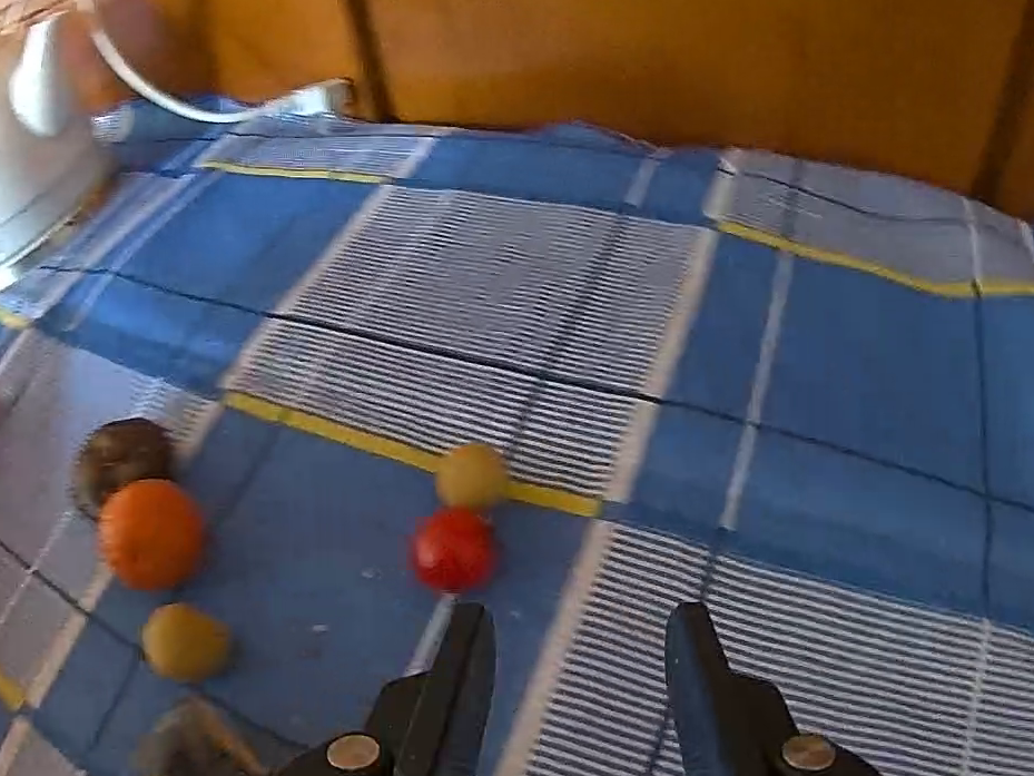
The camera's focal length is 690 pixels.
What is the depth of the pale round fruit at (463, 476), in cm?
22.0
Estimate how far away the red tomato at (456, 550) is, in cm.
21.6
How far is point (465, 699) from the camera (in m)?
0.095
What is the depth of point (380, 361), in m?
0.269
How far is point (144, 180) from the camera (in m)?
0.394
